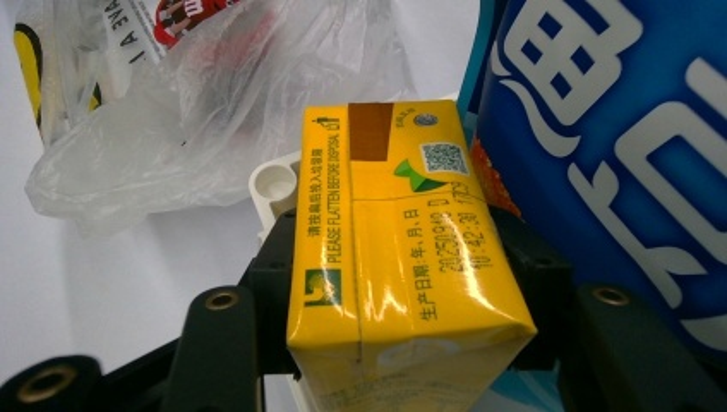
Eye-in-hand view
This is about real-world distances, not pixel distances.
As the crow flies, the spot at pixel (486, 133) to the spot at pixel (693, 187) is 5.9cm.
Weighing the spot at pixel (528, 83) against the spot at pixel (499, 335) for camera distance, the nearer is the spot at pixel (499, 335).
In camera coordinates, the spot at pixel (693, 187) has a depth of 7.3cm.
Given the spot at pixel (57, 335) and the spot at pixel (648, 316), the farther one from the lens is the spot at pixel (57, 335).
From the spot at pixel (528, 83) to the spot at pixel (57, 335) it is 25.1cm.
In this image, the depth of the spot at pixel (486, 133) is roughly 12.3cm.
